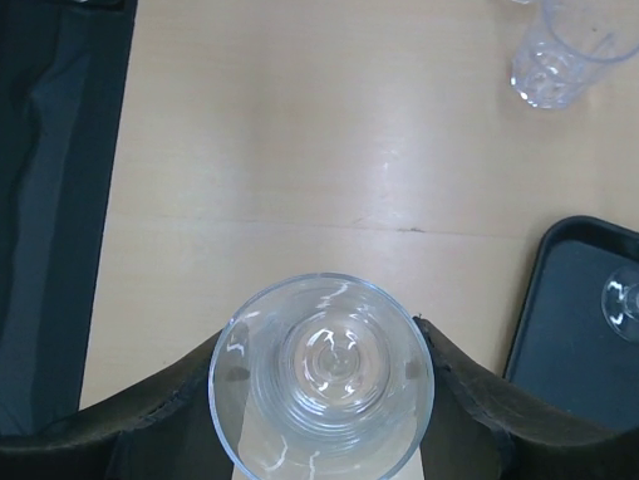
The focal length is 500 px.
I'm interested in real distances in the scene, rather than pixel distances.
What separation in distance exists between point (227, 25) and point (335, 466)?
430mm

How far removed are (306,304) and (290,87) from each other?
1.157ft

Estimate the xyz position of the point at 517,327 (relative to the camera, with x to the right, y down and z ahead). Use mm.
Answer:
(153, 67, 372)

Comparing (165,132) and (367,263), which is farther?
(165,132)

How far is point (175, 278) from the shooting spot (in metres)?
0.410

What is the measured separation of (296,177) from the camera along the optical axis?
1.396 feet

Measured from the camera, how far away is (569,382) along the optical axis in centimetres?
38.2

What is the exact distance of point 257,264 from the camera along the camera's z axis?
41.0 centimetres

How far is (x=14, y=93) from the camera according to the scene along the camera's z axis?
0.447 m

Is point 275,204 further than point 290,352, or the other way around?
point 275,204

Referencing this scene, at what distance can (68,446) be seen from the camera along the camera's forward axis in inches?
2.26

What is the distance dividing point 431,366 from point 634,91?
44.4 cm

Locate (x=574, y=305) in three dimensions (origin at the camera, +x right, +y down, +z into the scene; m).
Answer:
(0.211, 0.054, 0.395)

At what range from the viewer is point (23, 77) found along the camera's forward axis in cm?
45.0

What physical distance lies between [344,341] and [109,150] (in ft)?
1.232

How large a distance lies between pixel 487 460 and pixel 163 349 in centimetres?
36.6

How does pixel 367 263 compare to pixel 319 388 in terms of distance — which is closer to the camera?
pixel 319 388

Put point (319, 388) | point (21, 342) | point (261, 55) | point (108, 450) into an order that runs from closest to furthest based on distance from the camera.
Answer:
point (108, 450) → point (319, 388) → point (21, 342) → point (261, 55)

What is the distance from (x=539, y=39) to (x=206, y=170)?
0.931 feet

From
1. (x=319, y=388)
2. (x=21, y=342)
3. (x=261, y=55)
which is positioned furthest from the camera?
(x=261, y=55)

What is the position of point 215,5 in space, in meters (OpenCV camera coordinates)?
(-0.093, -0.211, 0.462)

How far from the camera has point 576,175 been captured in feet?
1.377

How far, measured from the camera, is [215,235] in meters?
0.416
